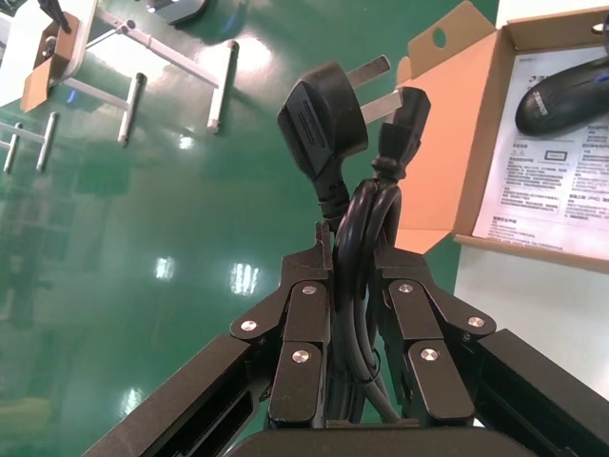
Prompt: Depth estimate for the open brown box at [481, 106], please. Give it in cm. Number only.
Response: 46.4

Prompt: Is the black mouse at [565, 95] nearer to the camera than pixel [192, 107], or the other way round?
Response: black mouse at [565, 95]

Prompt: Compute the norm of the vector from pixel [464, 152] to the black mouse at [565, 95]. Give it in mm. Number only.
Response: 113

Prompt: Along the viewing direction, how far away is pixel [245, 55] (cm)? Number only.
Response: 203.1

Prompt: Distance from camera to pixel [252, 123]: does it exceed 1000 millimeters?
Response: Yes.

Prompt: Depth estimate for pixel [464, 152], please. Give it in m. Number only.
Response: 0.469

